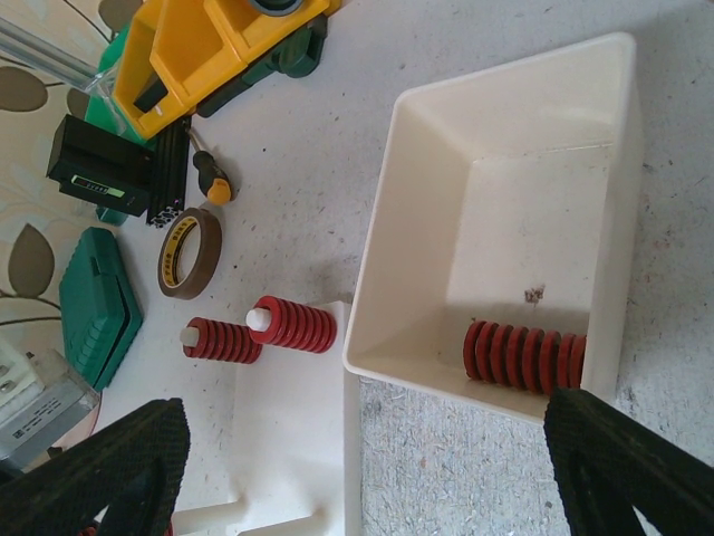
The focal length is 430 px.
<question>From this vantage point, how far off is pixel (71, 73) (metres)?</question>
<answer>0.703 metres</answer>
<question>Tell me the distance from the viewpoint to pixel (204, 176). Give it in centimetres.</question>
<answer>45.3 centimetres</answer>
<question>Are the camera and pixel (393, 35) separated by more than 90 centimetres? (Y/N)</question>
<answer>N</answer>
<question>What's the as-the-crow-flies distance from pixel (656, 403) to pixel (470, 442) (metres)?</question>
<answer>0.088 metres</answer>
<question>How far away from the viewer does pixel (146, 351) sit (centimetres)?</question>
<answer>50.1 centimetres</answer>
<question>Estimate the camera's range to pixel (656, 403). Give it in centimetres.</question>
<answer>18.0 centimetres</answer>
